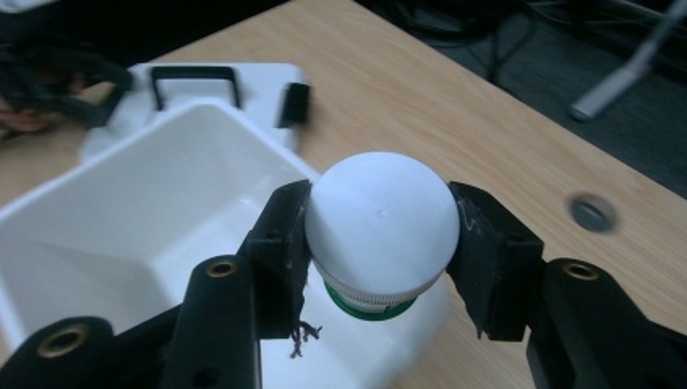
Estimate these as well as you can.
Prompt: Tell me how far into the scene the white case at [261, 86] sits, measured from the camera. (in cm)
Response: 43.4 centimetres.

